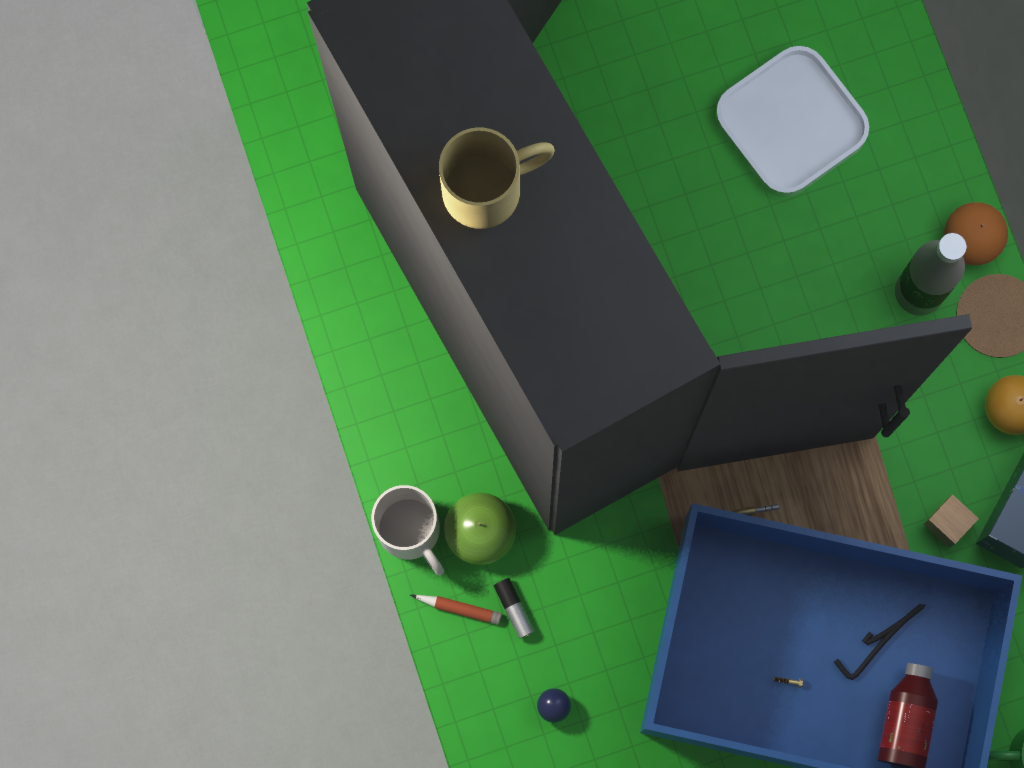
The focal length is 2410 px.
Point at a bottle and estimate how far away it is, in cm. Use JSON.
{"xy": [909, 719], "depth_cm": 275.7}
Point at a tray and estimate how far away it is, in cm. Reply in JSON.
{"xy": [792, 121], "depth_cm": 294.2}
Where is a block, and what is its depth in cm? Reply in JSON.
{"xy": [951, 521], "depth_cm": 281.5}
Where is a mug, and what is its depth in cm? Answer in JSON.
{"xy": [1013, 752], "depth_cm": 274.2}
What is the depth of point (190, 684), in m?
3.61
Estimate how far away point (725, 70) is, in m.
2.96
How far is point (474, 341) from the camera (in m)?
2.45
